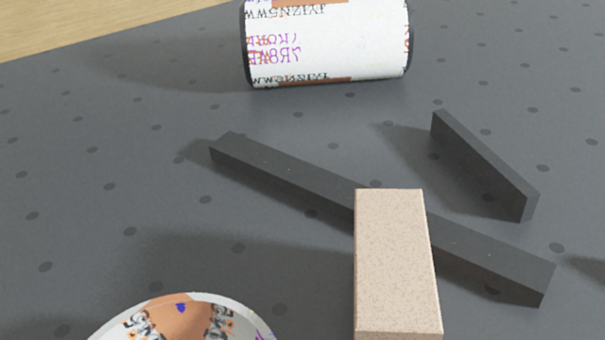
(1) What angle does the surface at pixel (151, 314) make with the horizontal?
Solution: 74 degrees
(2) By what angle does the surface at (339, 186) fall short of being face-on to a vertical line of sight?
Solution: 0 degrees
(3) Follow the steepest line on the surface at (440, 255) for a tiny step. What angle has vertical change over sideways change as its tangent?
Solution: 90 degrees
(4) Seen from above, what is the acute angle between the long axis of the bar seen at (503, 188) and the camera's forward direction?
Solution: 18 degrees
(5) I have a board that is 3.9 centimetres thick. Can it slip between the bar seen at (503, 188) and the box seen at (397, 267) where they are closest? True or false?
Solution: true
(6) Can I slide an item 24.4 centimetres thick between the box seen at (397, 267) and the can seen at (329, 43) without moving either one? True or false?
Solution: false
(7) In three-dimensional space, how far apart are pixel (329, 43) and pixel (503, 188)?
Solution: 15.4 centimetres
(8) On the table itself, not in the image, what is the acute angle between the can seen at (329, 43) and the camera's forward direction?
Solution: 90 degrees
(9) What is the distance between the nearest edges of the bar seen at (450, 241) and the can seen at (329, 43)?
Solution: 5.2 centimetres
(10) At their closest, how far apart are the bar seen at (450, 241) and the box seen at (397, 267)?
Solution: 0.6 centimetres
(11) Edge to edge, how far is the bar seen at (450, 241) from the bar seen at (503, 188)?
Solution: 2.8 centimetres
